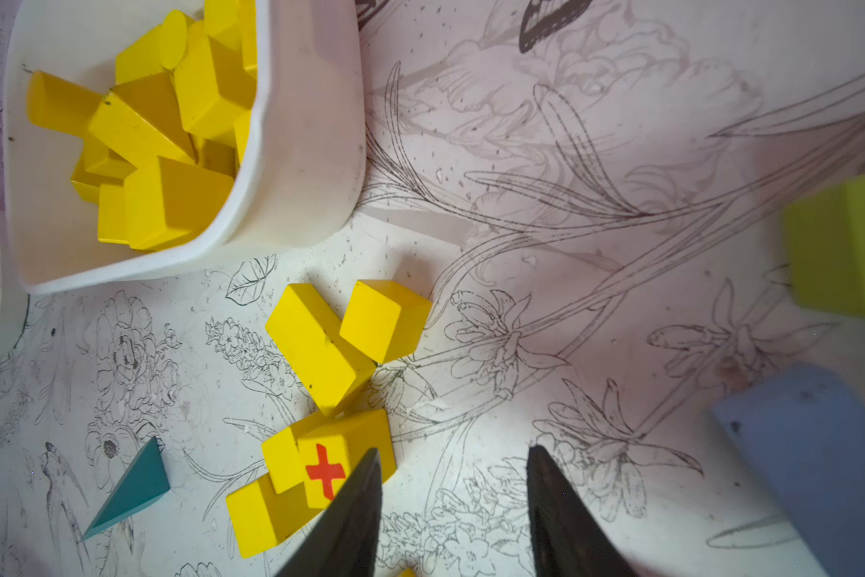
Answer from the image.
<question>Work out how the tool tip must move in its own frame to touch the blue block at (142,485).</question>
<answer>You'd move 22.5 cm left, 13.9 cm down and 8.4 cm forward.</answer>
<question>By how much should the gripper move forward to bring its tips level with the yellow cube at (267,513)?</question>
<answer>That'd be 2.8 cm.</answer>
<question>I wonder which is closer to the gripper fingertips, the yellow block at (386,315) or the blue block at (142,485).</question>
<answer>Go with the yellow block.</answer>
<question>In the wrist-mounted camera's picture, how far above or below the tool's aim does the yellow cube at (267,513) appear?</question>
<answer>I'd say 7.0 cm down.</answer>
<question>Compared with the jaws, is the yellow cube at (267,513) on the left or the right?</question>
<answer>From what I can see, left.</answer>
